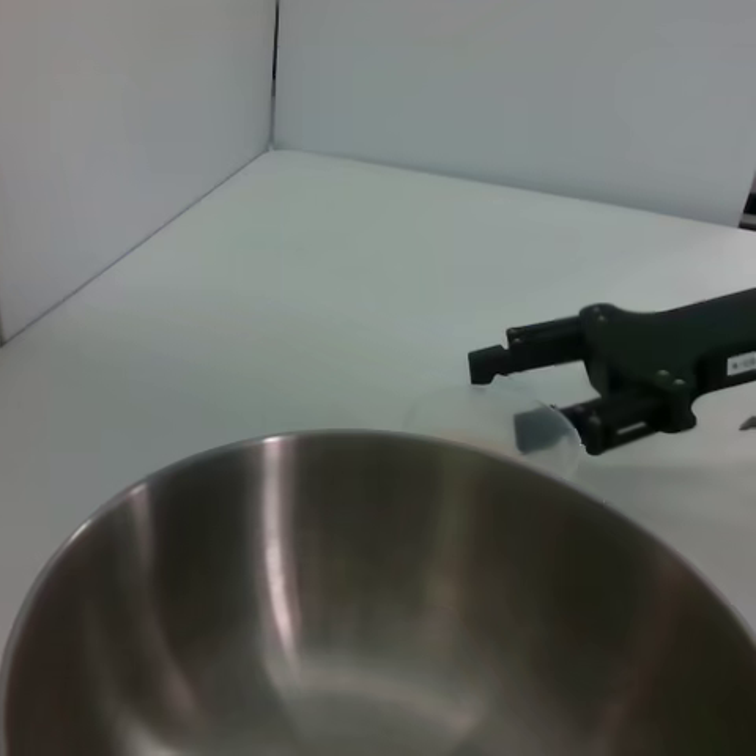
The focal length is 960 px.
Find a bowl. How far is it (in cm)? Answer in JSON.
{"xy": [378, 632], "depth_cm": 38.5}
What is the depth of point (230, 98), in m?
0.780
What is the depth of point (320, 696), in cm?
36.8
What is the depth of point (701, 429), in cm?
52.6
